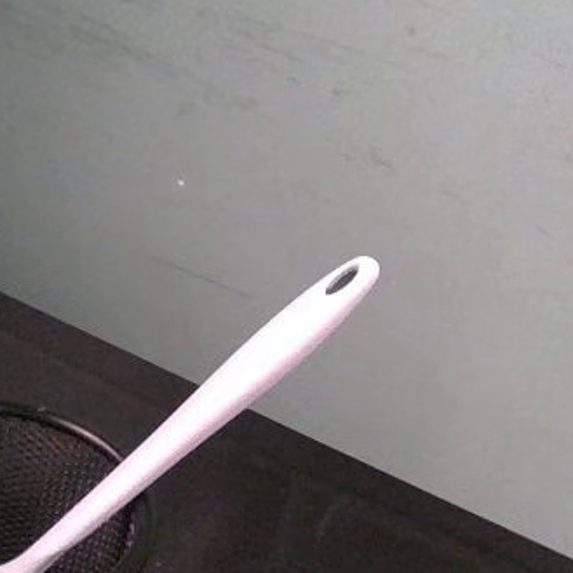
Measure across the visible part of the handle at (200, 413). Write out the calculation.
True size ≈ 12.6 cm
Opposite edges: (26, 565), (375, 262)
Apparent size = √((375 - 26)² + (565 - 262)²) = 462 px
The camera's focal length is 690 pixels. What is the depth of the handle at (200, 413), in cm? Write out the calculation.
Depth = focal length · true size / apparent size = 690 · 12.6 / 462 = 18.8 cm
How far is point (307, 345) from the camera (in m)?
0.182
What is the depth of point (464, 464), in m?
0.758
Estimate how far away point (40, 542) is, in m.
0.190
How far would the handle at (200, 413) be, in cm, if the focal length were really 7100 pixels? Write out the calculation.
Depth = focal length · true size / apparent size = 7100 · 12.6 / 462 = 193.6 cm
